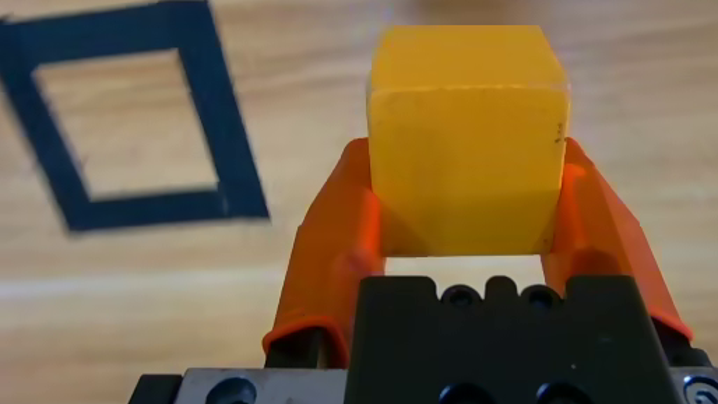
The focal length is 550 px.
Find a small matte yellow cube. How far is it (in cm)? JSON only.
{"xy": [468, 101], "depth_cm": 10.6}
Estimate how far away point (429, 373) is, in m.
0.066
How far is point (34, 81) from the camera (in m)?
0.224
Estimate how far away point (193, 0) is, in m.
0.205
